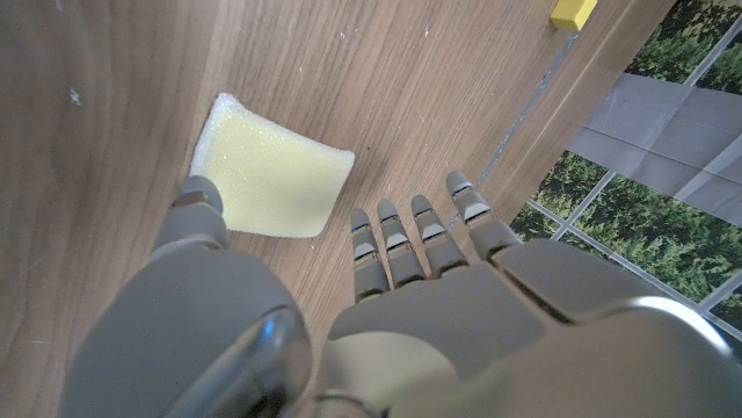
required jaw opening for the pale yellow square foam sponge - 0.108 m.
point-to-point distance the brown wooden worktop near (383, 70)–the pale yellow square foam sponge near (269, 174) - 0.111 m.
depth at the pale yellow square foam sponge - 0.179 m.
